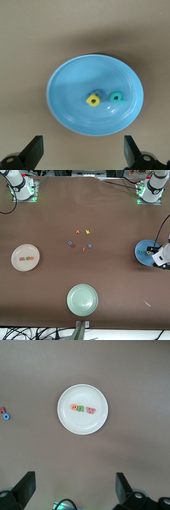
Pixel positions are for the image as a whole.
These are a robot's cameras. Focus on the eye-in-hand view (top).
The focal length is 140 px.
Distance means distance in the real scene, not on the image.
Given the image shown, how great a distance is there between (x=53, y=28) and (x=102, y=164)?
393mm

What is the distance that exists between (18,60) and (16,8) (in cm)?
9.4

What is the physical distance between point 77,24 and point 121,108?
197mm

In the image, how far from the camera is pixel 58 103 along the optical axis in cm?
30.5

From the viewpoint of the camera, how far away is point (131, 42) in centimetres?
25.0

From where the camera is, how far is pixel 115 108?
30.8 centimetres

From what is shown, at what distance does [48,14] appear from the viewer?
24.2cm

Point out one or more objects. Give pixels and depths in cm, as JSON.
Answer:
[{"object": "round blue shallow plate", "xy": [66, 81], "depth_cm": 29.0}]

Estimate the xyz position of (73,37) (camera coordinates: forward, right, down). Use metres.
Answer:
(0.256, -0.022, -0.088)

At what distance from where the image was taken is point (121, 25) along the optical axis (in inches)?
9.40

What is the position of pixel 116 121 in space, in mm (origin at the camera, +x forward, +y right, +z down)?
(316, 74, 84)

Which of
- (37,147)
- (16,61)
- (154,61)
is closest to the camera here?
(37,147)

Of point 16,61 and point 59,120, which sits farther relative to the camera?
point 59,120

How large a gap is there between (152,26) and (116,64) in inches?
3.51

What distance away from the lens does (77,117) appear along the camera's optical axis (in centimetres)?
32.7

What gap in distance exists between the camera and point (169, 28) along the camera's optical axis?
23.3 cm

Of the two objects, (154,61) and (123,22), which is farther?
(154,61)

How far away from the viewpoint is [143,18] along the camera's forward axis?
9.09 inches
